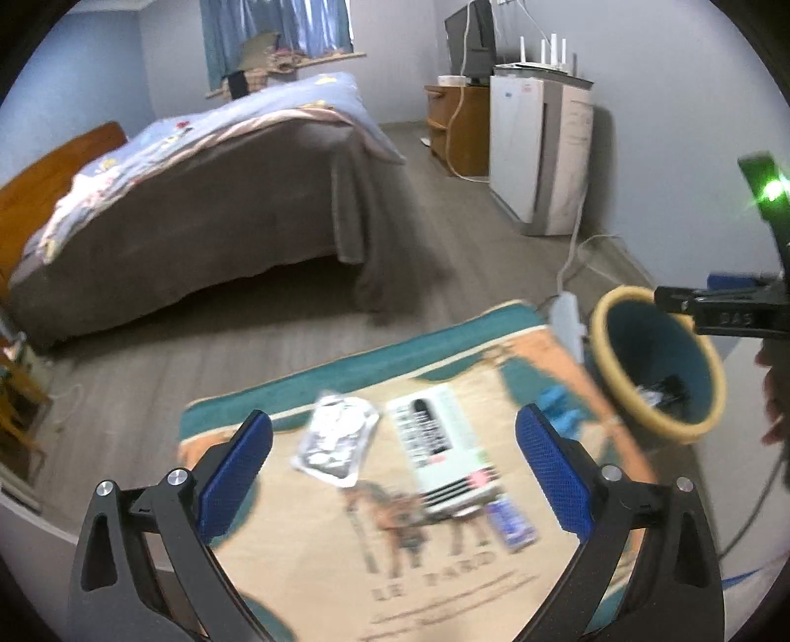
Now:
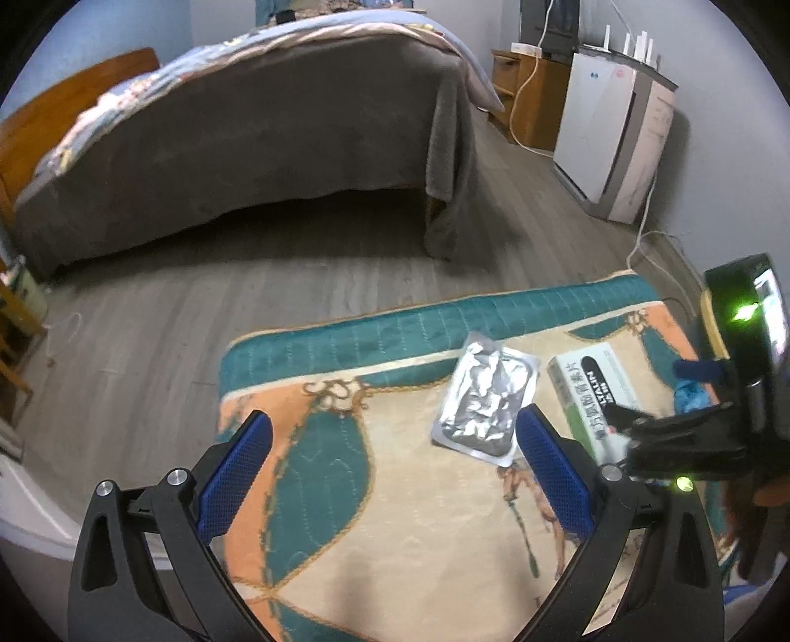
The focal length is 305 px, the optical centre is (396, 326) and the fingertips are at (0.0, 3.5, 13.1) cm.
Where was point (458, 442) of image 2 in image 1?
[313, 468]
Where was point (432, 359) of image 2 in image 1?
[298, 411]
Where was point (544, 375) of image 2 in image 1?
[385, 416]
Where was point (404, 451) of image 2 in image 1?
[278, 475]
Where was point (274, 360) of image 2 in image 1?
[205, 419]
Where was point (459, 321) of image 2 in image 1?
[320, 381]
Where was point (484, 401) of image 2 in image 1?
[327, 440]
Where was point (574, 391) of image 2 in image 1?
[397, 430]
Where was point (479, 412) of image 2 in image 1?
[323, 448]
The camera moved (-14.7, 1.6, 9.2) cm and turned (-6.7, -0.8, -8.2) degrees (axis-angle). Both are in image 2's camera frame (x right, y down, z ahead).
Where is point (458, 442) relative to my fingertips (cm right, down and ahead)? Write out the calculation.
Match in image 1: (313, 468)
Lens distortion: too large to triangulate
Depth by eye ≈ 20.8 cm
Right of the camera ≈ 4.6 cm
Down from the camera ≈ 8.5 cm
From the fingertips = (right, down, depth) − fingertips = (4.6, 8.5, 20.8) − (0.0, 3.5, 13.1) = (4.6, 5.0, 7.7) cm
Between the fingers? no
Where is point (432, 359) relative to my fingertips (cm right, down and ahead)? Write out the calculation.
Match in image 1: (298, 411)
Lens distortion: too large to triangulate
Depth by eye ≈ 24.3 cm
Right of the camera = (x − centre x) × depth ÷ focal length = (432 − 396) × 24.3 ÷ 305 = 2.9 cm
Down from the camera = (y − centre y) × depth ÷ focal length = (359 − 326) × 24.3 ÷ 305 = 2.6 cm
From the fingertips = (right, down, depth) − fingertips = (2.9, 2.6, 24.3) − (0.0, 3.5, 13.1) = (2.9, -0.9, 11.2) cm
Between the fingers? no
